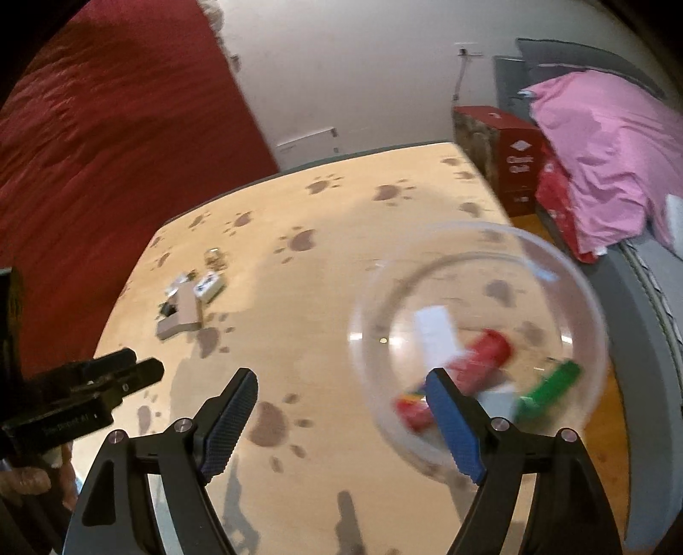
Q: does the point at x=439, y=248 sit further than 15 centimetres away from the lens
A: yes
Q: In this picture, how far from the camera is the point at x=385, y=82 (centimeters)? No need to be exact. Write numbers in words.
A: one hundred thirteen centimetres
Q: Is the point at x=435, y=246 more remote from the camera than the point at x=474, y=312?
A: yes
